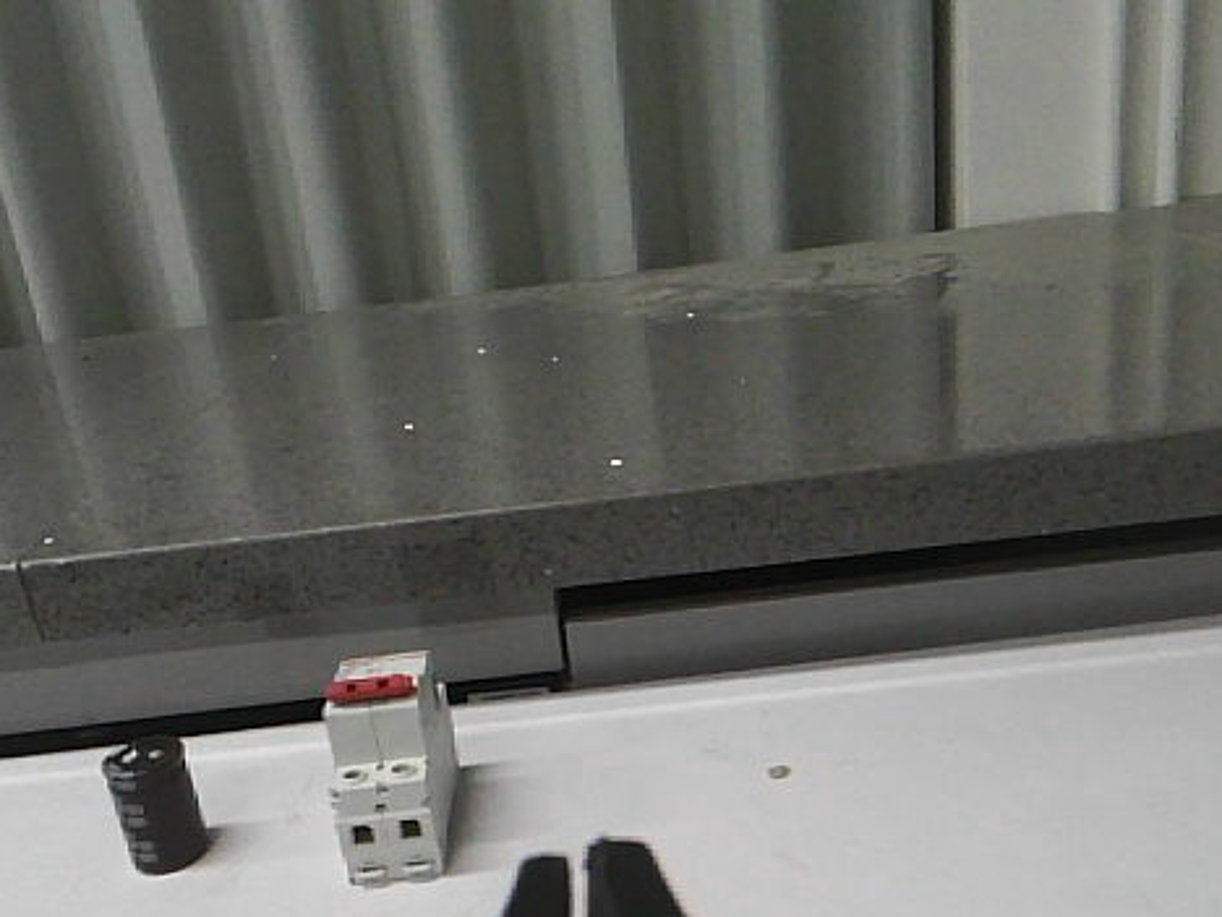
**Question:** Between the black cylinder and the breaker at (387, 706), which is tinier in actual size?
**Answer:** the black cylinder

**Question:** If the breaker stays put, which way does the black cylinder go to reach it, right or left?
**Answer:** right

